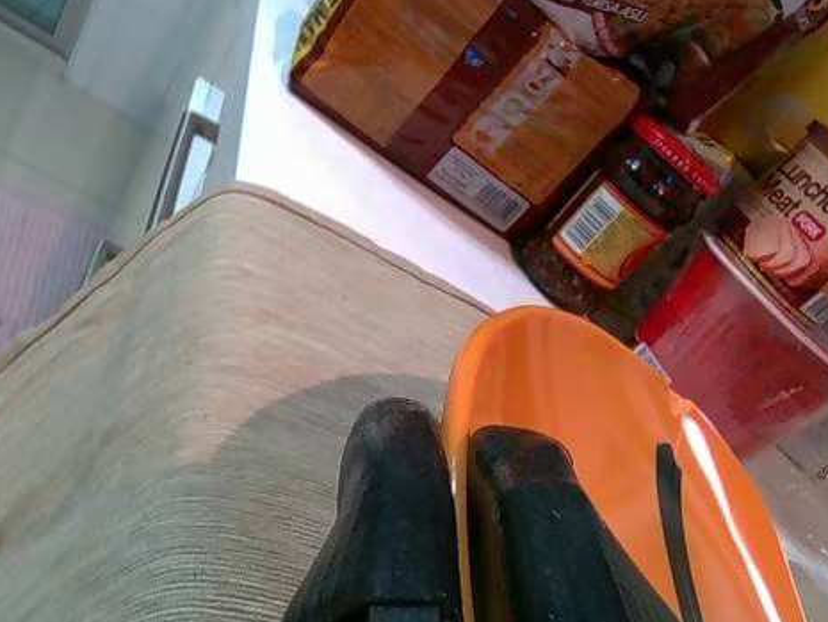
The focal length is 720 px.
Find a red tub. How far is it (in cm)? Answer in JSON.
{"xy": [730, 348], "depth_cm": 38.6}
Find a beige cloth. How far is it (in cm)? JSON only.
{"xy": [175, 412], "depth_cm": 19.1}
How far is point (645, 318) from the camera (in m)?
0.43
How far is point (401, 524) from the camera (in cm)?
7.1
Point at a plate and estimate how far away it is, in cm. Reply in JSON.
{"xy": [536, 368], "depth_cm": 18.5}
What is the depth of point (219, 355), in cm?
20.8
